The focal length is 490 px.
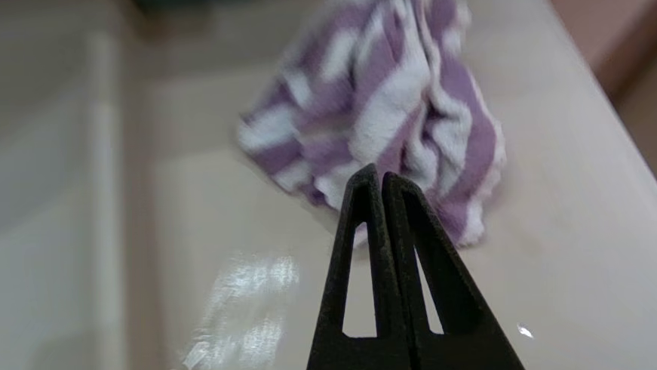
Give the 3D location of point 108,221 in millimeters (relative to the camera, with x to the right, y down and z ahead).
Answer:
(-126, 21, 284)

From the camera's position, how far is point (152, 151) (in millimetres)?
355

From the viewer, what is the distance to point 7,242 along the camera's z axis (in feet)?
1.191

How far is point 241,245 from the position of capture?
32.1 cm

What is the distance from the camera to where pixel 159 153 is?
1.162ft

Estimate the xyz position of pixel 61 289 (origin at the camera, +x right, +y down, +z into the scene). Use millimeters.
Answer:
(-182, 72, 336)

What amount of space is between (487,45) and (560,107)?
0.077 m

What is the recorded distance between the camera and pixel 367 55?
28.0 centimetres

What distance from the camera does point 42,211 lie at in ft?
1.188

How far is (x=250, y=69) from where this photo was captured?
0.385m

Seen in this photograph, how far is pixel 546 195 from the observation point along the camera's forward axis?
329mm

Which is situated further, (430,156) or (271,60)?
(271,60)

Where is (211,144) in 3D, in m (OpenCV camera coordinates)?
(-0.084, -0.029, 0.356)

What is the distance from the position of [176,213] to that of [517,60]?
284 millimetres

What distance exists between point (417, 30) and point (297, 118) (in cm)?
8.9

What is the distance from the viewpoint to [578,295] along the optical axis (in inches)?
11.68

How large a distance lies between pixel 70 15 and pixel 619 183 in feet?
1.288

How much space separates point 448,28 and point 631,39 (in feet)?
1.601

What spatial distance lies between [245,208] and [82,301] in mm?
125
